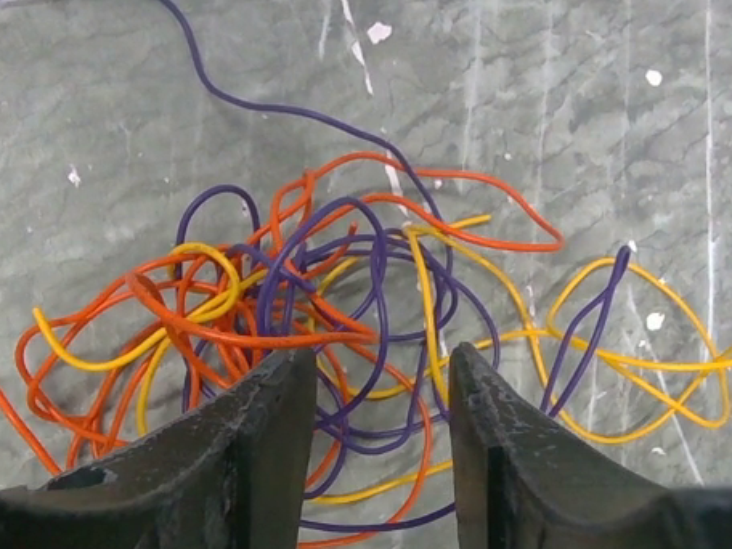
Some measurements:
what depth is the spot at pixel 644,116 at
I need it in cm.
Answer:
approx. 25.8 cm
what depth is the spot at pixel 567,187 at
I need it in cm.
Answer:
approx. 24.4 cm
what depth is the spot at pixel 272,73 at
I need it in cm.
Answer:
approx. 21.7 cm
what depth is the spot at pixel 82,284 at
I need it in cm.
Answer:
approx. 19.4 cm
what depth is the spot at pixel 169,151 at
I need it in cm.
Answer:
approx. 20.5 cm
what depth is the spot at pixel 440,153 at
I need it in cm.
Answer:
approx. 23.1 cm
